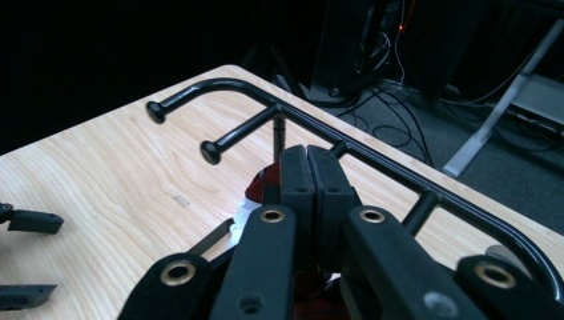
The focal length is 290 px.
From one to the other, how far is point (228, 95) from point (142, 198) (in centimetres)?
24.3

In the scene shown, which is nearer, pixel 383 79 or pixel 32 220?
pixel 32 220

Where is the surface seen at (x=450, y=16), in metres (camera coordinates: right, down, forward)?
(0.784, -0.664, 1.333)

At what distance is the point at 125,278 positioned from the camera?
0.913 feet

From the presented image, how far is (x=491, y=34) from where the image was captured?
154.3cm

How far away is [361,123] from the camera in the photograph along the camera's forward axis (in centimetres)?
157.9

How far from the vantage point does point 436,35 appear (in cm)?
143.8

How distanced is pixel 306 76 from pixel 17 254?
123.8 centimetres

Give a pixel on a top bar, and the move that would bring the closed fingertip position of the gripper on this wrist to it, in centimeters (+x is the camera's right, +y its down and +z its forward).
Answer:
[373,160], offset (3.4, -0.6, 2.2)

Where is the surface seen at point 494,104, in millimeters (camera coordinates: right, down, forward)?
(1191, -308, 1607)

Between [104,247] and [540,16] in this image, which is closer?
[104,247]

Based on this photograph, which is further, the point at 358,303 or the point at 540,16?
the point at 540,16

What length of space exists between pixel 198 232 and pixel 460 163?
1.39m

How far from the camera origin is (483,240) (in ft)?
1.07

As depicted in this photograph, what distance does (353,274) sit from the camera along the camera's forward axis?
0.241ft

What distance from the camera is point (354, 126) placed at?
156.3 centimetres

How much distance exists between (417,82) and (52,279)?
1767 millimetres

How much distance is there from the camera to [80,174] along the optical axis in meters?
0.37
